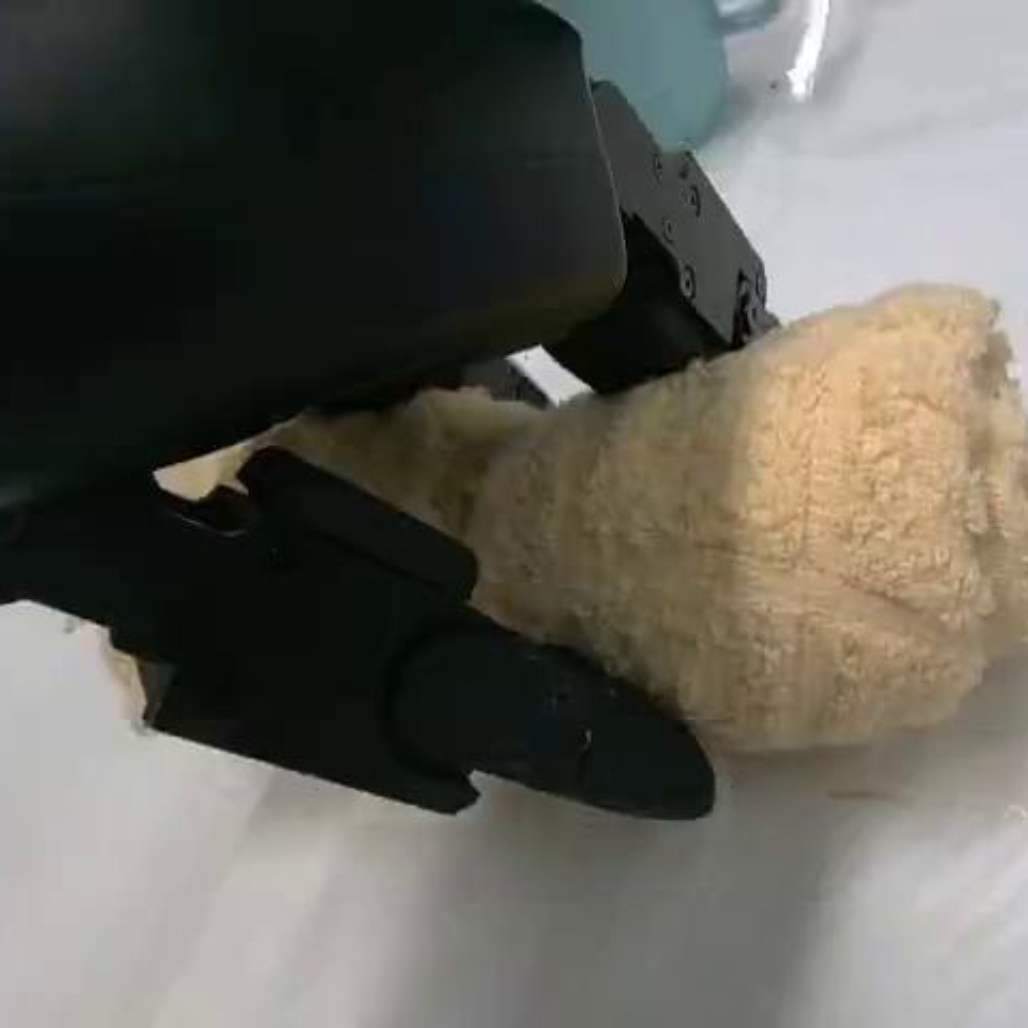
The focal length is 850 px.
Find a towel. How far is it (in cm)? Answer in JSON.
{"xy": [842, 534], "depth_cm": 10.6}
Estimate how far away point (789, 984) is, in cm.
11.8
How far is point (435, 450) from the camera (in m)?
0.129
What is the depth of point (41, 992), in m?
0.179
